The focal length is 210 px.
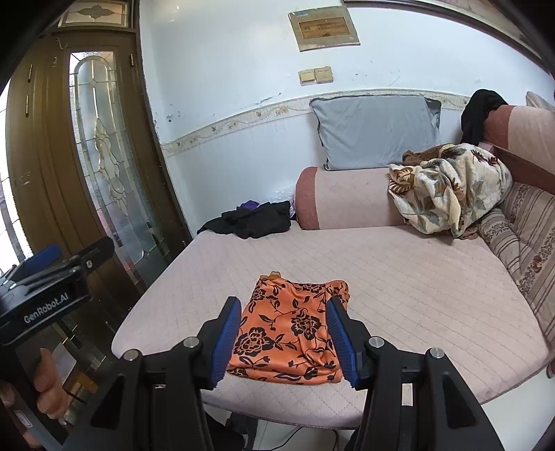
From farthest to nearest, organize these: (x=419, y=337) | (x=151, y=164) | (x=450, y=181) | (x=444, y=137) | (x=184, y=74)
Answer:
1. (x=151, y=164)
2. (x=184, y=74)
3. (x=444, y=137)
4. (x=450, y=181)
5. (x=419, y=337)

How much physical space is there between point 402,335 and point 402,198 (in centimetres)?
48.5

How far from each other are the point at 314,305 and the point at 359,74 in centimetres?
94.2

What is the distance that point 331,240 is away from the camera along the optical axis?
2.549 feet

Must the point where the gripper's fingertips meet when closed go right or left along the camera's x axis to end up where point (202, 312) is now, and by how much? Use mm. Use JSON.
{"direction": "left", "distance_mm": 234}

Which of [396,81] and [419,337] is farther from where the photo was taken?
[396,81]

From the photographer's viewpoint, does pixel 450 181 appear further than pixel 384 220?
No

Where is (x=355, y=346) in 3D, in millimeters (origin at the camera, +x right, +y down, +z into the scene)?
(31, 44, 80)

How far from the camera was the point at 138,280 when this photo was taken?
3.419ft

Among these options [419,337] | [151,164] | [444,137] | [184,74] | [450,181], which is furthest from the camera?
[151,164]

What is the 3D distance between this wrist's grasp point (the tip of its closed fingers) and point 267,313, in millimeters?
348

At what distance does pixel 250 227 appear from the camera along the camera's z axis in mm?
867

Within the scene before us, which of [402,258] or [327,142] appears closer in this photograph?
[402,258]

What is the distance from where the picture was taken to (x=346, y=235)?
2.555ft

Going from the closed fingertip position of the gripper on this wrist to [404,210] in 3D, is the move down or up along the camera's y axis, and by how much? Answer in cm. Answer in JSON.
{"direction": "up", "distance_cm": 15.2}

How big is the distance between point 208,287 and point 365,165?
2.502 feet

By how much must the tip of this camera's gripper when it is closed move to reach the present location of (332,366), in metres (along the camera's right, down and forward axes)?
(0.090, 0.185, 0.202)

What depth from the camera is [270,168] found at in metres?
1.037

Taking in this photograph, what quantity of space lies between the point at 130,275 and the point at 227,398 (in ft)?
3.327

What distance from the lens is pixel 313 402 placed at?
11.98 inches

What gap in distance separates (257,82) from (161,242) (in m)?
1.112

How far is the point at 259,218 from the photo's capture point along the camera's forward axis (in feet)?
2.849

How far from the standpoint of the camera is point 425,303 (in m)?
0.421

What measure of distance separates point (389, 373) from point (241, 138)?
1.139m

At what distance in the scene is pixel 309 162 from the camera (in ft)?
3.130

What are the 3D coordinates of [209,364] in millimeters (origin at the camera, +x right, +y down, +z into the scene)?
(-29, 48, 72)

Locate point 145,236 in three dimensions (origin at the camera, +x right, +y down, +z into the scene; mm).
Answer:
(-844, -47, 1119)
